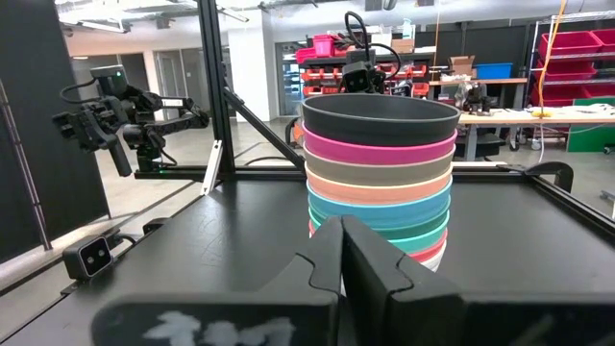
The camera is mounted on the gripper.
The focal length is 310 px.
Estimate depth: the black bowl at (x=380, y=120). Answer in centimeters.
24.7 cm

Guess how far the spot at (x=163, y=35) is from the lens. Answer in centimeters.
524.9 cm

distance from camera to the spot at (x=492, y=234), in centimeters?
50.8 cm

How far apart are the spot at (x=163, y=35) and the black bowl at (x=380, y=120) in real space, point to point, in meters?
6.079 m

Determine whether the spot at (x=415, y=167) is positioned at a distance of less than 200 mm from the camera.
no

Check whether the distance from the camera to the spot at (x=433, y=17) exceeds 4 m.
yes

